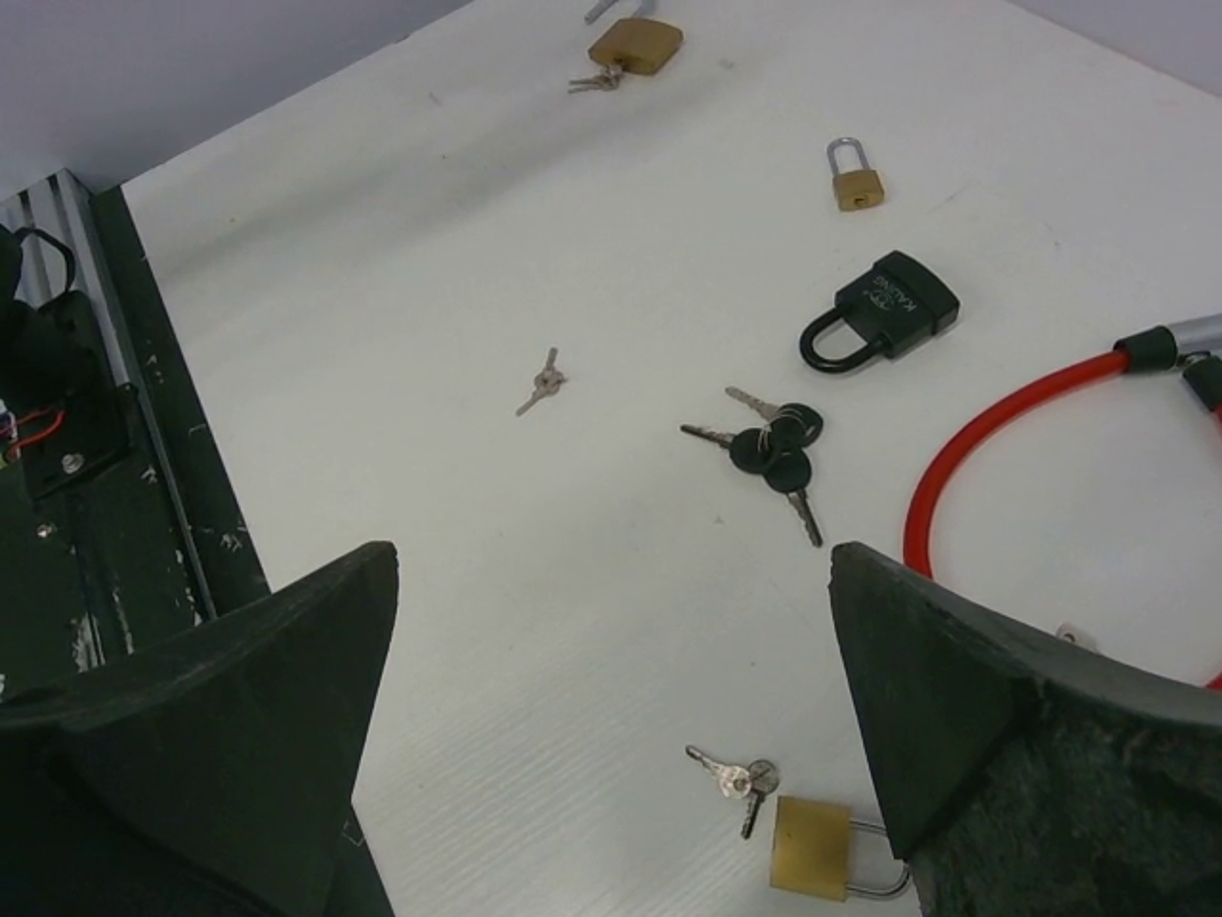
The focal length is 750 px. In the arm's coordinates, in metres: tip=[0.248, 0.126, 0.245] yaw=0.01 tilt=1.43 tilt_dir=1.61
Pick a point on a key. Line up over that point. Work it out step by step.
Key: at (766, 778)
Where the gripper would land: (708, 770)
Offset right in the picture ≈ 0.026 m
Offset up in the picture ≈ -0.004 m
Picture right, in the arm's axes = (cos(yaw), sin(yaw)) = (cos(0.01), sin(0.01)) = (1.000, 0.010)
Picture up, in the arm's axes = (-sin(yaw), cos(yaw)) = (-0.010, 1.000)
Move = offset right × picture right + offset up × picture up = 0.026 × (1.000, 0.010) + (-0.004) × (-0.010, 1.000) = (0.026, -0.004) m
New position = tip + move = (0.248, 0.126) + (0.026, -0.004) = (0.274, 0.122) m
Length of the move = √(0.026² + (-0.004)²) = 0.026 m
Lined up to begin with (within 0.02 m)? 0.026 ≥ 0.02, so no
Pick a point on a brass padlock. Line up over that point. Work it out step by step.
Brass padlock: at (860, 190)
Where the gripper would land: (708, 770)
Offset right in the picture ≈ 0.126 m
Offset up in the picture ≈ 0.362 m
Picture right, in the arm's axes = (cos(yaw), sin(yaw)) = (cos(0.01), sin(0.01)) = (1.000, 0.010)
Picture up, in the arm's axes = (-sin(yaw), cos(yaw)) = (-0.010, 1.000)
Move = offset right × picture right + offset up × picture up = 0.126 × (1.000, 0.010) + 0.362 × (-0.010, 1.000) = (0.122, 0.363) m
New position = tip + move = (0.248, 0.126) + (0.122, 0.363) = (0.370, 0.489) m
Length of the move = √(0.122² + 0.363²) = 0.383 m
Lined up to begin with (within 0.02 m)? 0.383 ≥ 0.02, so no
